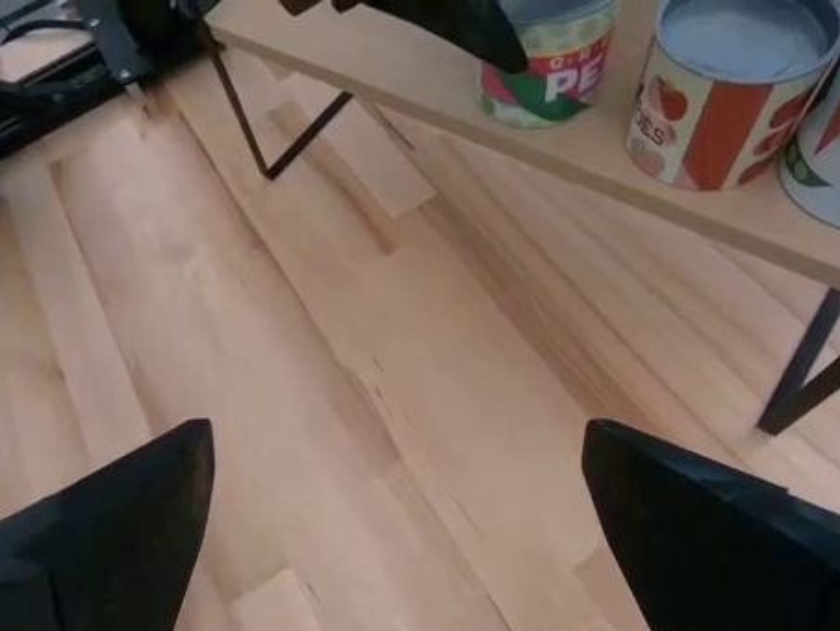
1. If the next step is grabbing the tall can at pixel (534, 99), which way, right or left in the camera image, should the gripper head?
Right
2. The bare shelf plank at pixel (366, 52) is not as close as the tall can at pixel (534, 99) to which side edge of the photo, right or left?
Right
